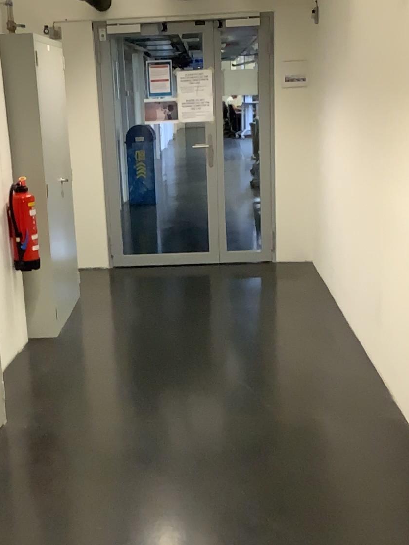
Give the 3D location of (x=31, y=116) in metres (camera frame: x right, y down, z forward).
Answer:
(-1.08, -0.97, 4.81)

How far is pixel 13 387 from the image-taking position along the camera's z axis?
4137 mm

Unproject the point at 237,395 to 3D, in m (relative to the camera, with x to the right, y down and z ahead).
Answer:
(0.17, 0.63, 4.02)

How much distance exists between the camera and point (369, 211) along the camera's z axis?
4299mm

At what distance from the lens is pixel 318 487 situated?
3.09 meters

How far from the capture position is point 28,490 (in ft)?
10.1

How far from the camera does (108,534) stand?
2775mm

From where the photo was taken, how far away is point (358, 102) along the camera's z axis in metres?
4.51

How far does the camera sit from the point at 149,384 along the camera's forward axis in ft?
13.8

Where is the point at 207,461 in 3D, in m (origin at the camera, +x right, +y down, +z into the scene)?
(0.01, 0.80, 3.32)

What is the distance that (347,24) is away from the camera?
4.66 m

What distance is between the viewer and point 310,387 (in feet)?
13.4
